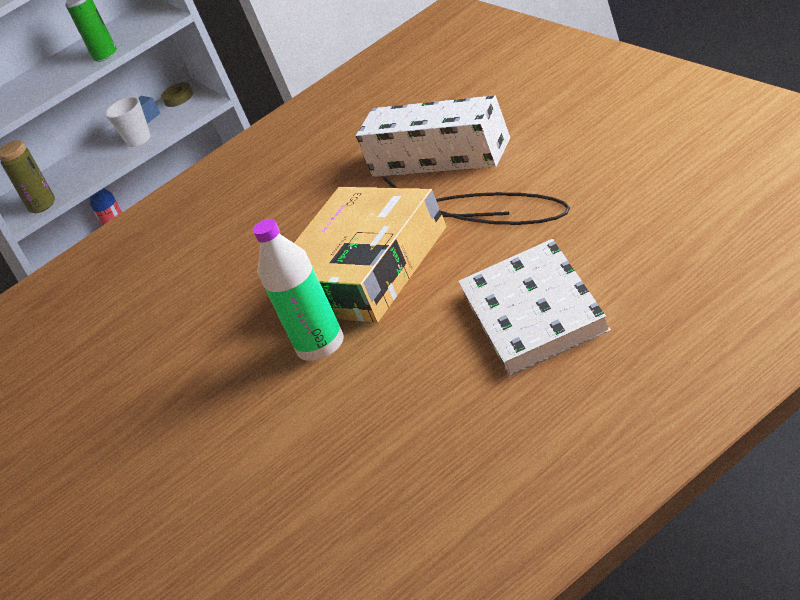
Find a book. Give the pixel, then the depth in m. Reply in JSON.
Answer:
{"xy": [533, 307], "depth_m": 1.949}

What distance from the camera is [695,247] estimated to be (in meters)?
1.97

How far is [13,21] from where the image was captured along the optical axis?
10.716 ft

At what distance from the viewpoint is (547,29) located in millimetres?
2542

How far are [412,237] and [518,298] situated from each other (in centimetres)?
21.6

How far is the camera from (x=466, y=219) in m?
2.19

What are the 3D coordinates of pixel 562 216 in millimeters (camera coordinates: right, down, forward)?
(214, -110, 2119)

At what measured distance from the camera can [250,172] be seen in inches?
98.48

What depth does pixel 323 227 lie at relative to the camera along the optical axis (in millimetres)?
2172

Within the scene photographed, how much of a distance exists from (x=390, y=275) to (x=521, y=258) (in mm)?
176

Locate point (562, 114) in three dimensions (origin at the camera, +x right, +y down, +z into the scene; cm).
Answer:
(23.5, -26.9, 232.4)

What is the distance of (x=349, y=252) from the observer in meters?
2.10

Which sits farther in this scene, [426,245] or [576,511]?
[426,245]

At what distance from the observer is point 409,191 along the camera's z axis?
2.17 meters

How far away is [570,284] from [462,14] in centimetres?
86.3

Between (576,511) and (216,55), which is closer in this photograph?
(576,511)

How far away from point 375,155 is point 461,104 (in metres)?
0.15

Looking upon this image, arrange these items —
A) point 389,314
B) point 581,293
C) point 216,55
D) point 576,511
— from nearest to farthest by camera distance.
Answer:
point 576,511 < point 581,293 < point 389,314 < point 216,55
